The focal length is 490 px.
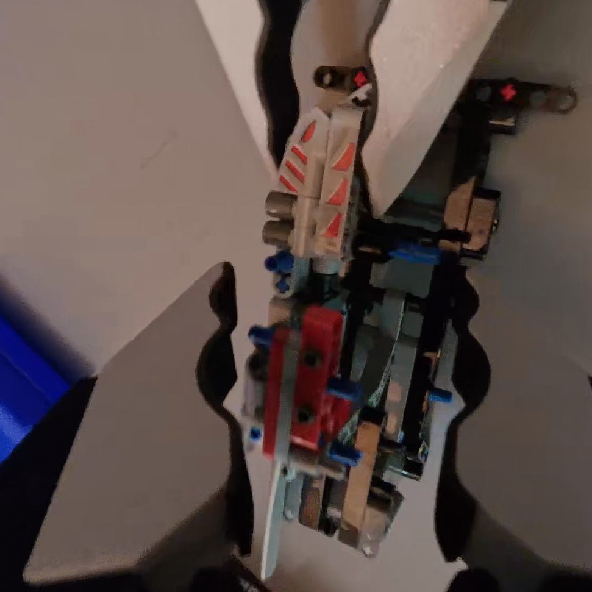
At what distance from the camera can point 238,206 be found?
230 millimetres

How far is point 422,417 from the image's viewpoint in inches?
7.00

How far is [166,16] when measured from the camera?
219 millimetres

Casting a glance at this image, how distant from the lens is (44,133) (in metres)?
0.275

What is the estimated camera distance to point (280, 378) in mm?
128

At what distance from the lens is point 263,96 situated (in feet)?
0.410

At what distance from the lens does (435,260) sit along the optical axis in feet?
0.454

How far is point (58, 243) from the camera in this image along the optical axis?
29.7 centimetres

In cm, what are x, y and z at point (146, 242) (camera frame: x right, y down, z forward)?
(-7.5, -2.7, 26.4)

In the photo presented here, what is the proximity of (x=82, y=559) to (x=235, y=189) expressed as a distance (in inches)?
7.18

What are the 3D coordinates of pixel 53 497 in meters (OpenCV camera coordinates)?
(-0.034, 0.029, 0.073)

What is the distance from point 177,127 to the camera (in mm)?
233

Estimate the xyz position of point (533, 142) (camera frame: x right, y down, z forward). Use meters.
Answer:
(0.082, -0.052, 0.163)
